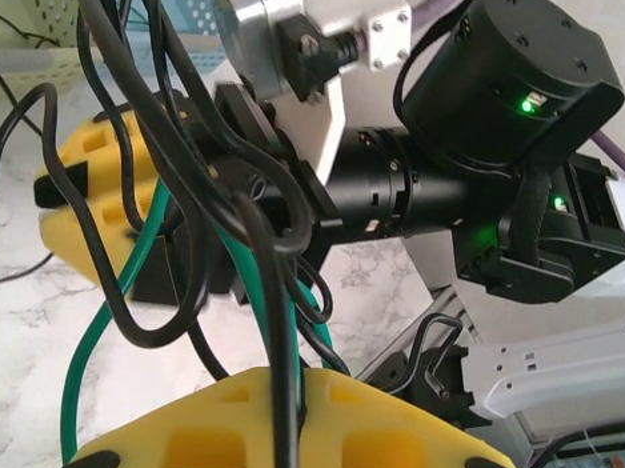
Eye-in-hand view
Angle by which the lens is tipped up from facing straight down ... 51 degrees
